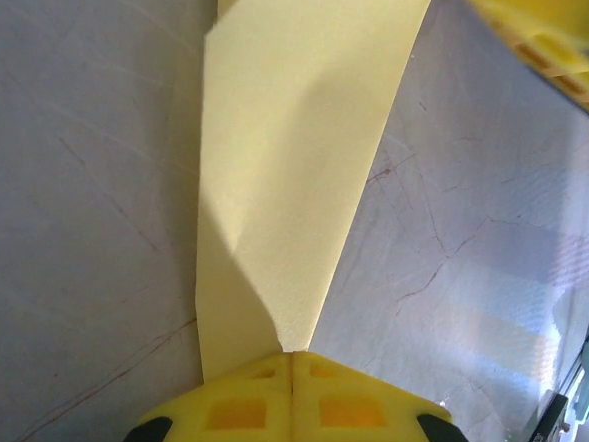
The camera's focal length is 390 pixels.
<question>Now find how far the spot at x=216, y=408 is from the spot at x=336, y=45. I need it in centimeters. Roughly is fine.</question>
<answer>7 centimeters.</answer>
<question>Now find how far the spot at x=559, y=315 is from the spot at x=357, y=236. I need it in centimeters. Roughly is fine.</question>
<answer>32 centimeters.</answer>
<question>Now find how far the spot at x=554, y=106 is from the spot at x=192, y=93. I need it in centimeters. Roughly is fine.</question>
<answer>21 centimeters.</answer>
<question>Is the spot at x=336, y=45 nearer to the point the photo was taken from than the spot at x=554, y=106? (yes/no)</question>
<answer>Yes.</answer>
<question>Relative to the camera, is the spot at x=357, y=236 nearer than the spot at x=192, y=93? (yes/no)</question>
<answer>No.</answer>
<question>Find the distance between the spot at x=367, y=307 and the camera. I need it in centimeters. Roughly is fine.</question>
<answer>12 centimeters.</answer>
